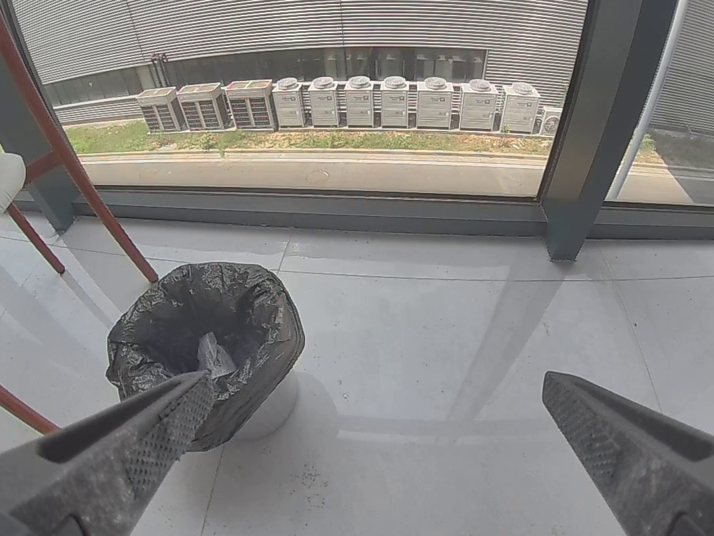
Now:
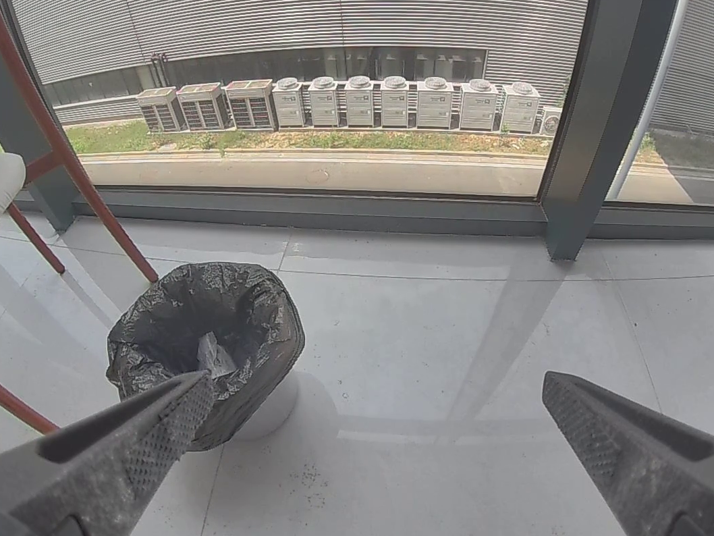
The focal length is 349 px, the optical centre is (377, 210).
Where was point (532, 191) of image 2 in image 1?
[532, 191]
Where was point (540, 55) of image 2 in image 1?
[539, 55]
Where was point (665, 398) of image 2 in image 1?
[665, 398]
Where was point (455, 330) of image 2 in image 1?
[454, 330]
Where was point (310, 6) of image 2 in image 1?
[313, 6]
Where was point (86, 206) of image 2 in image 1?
[86, 207]
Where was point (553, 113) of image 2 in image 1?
[553, 113]
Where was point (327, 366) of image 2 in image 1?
[327, 366]
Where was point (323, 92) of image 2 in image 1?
[323, 92]
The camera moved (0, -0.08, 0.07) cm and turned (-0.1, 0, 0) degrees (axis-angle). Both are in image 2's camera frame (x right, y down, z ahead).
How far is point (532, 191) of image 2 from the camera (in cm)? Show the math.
Match in image 1: (532, 191)
Lens distortion: too large to triangulate
Estimated depth ≈ 86.2 cm
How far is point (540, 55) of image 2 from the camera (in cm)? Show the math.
Match in image 1: (539, 55)
Lens distortion: too large to triangulate
Estimated depth ≈ 64.0 cm
